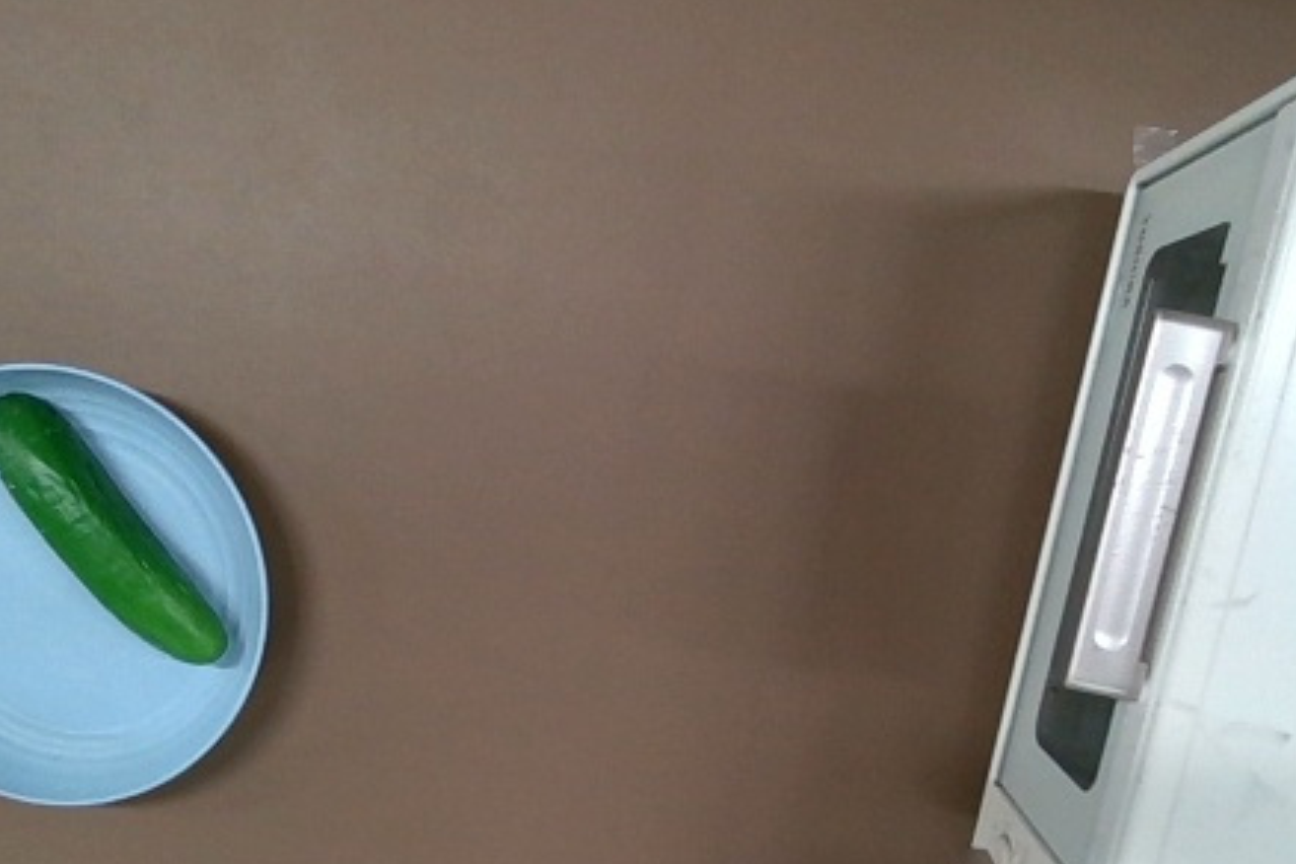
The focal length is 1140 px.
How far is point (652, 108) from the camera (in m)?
0.56
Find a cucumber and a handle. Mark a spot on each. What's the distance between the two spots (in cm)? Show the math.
Cucumber: pixel (45, 463), depth ≈ 55.1 cm
Handle: pixel (1188, 344), depth ≈ 38.2 cm
Difference across the image ≈ 47.9 cm
Depth difference = 55.1 − 38.2 = 16.9 cm
Straight-line distance = √(difference across the image² + depth difference²) = √(47.9² + 16.9²) = 50.8 cm
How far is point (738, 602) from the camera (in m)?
0.59
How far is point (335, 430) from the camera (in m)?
0.58
